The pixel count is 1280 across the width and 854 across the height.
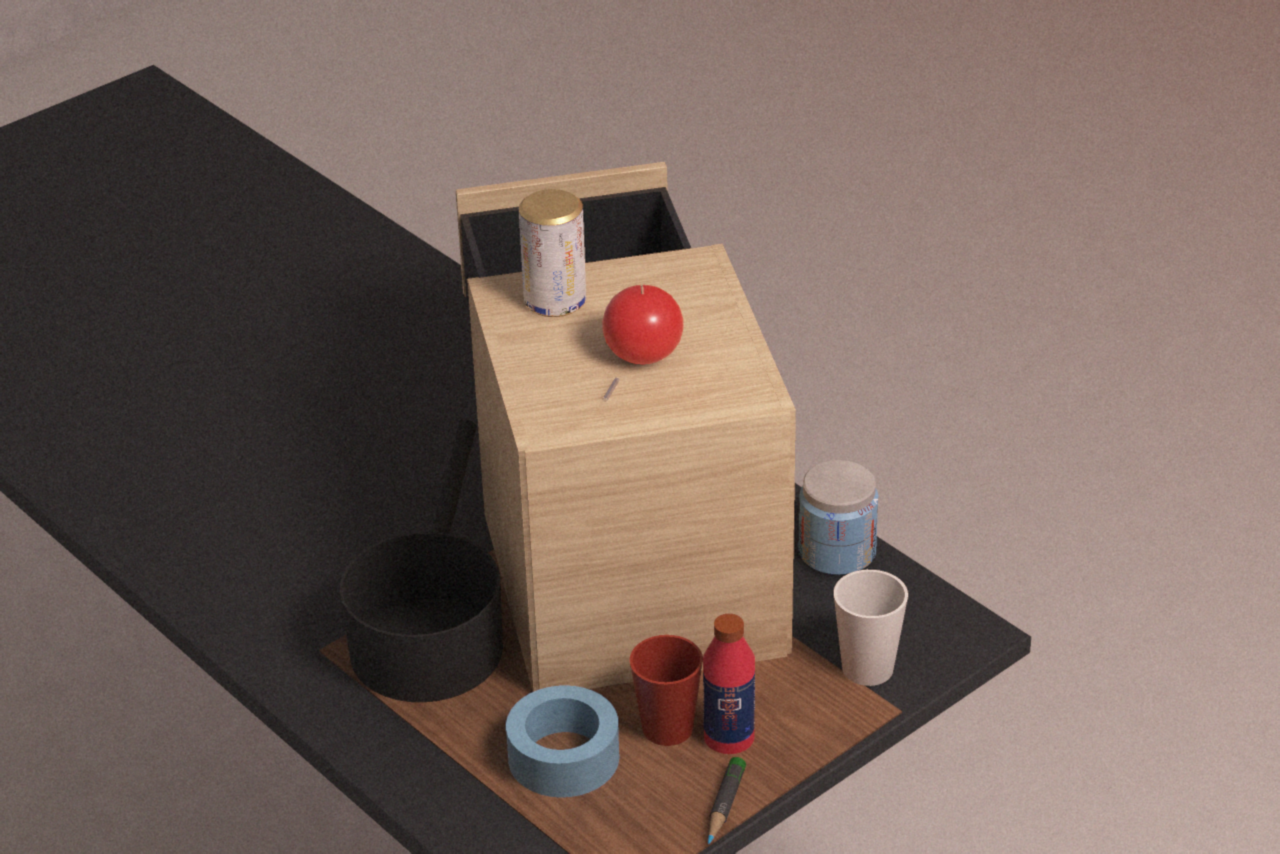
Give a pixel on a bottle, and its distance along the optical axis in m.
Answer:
(729,688), 2.693 m

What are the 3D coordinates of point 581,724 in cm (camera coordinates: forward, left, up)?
(276.8, 6.1, -30.8)

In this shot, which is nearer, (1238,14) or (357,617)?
(357,617)

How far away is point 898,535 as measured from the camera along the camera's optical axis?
4271 millimetres

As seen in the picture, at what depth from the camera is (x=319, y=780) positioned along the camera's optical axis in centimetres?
386.0

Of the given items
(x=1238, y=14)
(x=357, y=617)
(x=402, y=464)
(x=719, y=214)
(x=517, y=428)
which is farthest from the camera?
(x=1238, y=14)

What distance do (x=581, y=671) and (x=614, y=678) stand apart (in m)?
0.039

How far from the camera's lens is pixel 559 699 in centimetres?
275.2

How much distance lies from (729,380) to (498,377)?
23.5cm

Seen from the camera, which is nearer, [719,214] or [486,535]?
[486,535]

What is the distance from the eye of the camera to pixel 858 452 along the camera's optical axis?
4.445 metres

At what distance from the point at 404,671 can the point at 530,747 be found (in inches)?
7.13

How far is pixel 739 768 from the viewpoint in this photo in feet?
8.891

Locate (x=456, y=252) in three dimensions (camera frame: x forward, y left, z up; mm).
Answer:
(4950, 340, 323)

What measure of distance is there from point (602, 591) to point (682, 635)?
0.114 m

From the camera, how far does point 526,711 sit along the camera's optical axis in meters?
2.737

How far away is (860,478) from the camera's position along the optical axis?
2.945 metres

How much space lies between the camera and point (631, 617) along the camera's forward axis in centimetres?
278.5
